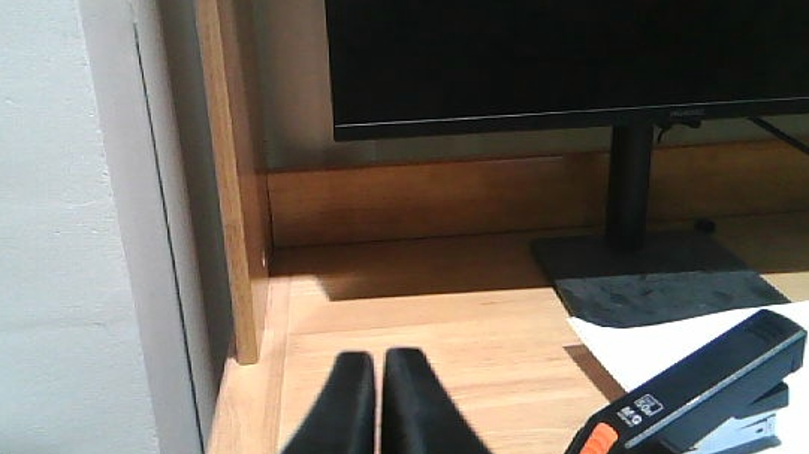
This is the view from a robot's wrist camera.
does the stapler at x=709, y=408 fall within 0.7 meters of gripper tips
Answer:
Yes.
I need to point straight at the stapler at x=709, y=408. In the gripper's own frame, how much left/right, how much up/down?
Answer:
Right by 0.170 meters; down by 0.156 meters.
